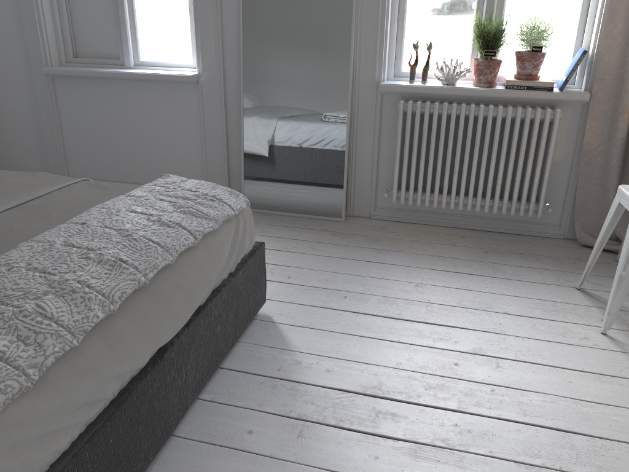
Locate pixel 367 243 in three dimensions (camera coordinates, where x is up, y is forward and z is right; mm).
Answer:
(-50, 3027, 292)

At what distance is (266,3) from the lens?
307cm

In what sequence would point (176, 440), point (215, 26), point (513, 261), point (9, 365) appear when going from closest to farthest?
point (9, 365), point (176, 440), point (513, 261), point (215, 26)

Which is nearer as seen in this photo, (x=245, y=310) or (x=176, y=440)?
(x=176, y=440)

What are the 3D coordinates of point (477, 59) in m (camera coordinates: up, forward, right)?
(0.93, 2.91, 0.87)

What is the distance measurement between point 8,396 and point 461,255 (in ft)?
7.66

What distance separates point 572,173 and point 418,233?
2.93ft

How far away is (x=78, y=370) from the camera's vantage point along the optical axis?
1.15 meters

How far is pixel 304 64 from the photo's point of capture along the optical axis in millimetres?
3118

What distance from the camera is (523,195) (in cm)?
300

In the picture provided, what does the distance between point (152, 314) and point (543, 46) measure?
7.91 feet

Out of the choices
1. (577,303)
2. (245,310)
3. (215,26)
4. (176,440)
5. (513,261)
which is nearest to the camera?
(176,440)

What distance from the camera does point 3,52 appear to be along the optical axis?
3.69 m

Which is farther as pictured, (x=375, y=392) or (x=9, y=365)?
(x=375, y=392)

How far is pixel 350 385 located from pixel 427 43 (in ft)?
6.42

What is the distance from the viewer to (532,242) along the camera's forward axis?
3.07 meters

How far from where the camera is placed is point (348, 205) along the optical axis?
3.40 meters

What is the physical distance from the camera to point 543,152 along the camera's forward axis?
289cm

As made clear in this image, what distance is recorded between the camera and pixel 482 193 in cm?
319

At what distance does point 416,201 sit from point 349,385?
5.10 feet

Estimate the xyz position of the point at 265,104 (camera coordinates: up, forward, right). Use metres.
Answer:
(0.77, 3.25, -0.29)

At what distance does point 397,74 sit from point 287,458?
230 centimetres
